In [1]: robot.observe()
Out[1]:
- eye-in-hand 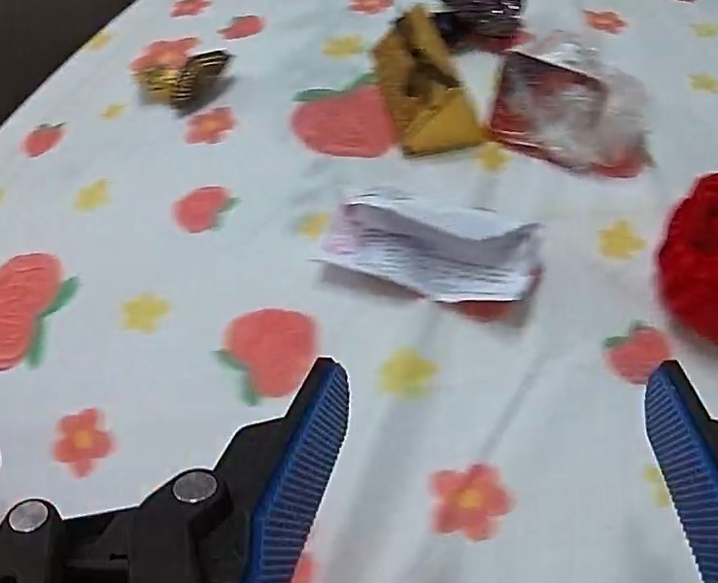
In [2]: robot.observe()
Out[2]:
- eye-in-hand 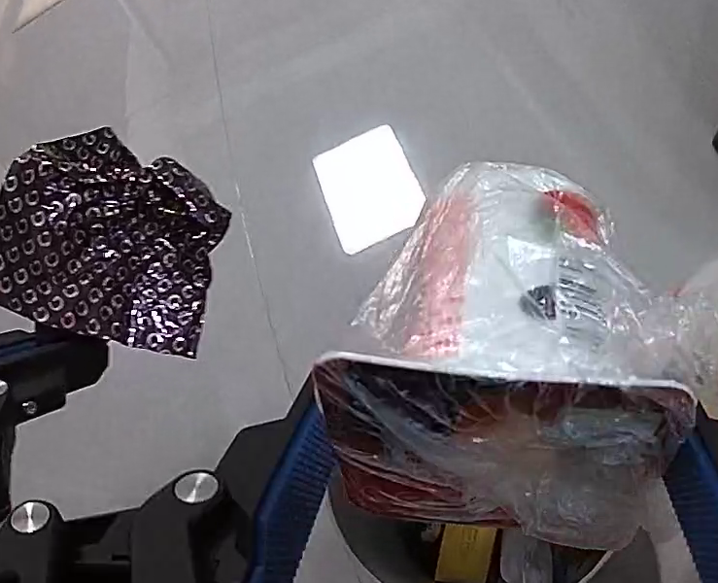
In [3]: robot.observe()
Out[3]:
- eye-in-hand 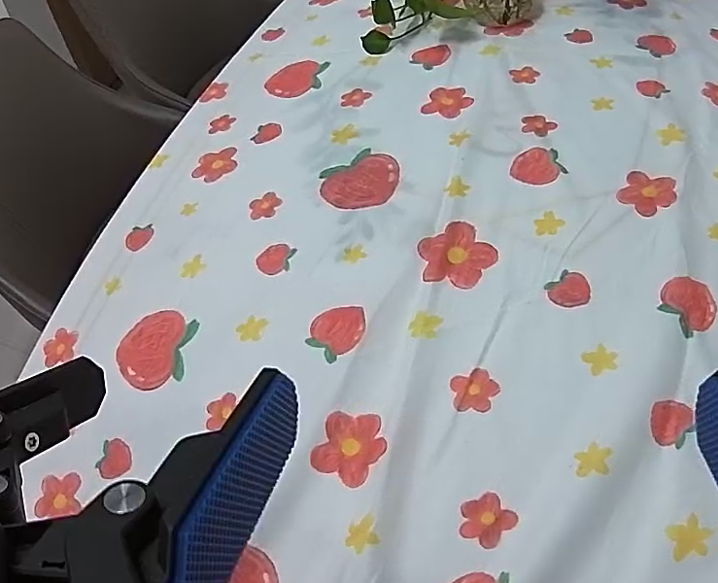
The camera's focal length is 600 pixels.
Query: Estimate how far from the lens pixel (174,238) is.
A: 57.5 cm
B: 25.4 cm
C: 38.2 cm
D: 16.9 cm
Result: A: 57.5 cm
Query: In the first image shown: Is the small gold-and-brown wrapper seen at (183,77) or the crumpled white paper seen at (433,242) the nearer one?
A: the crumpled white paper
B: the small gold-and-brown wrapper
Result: A: the crumpled white paper
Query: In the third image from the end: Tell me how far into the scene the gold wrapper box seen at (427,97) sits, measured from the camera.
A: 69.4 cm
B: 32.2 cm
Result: B: 32.2 cm
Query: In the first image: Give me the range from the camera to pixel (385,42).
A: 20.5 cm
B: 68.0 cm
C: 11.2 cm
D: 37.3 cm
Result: D: 37.3 cm
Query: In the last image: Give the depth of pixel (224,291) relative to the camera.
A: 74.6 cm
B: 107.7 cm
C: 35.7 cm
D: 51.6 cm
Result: D: 51.6 cm
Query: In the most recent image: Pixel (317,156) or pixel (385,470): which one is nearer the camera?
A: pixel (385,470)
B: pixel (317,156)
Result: A: pixel (385,470)
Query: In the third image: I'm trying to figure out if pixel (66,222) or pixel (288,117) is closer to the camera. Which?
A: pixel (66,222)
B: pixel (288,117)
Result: B: pixel (288,117)
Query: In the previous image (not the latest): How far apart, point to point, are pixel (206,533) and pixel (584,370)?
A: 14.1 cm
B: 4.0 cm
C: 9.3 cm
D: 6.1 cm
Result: D: 6.1 cm
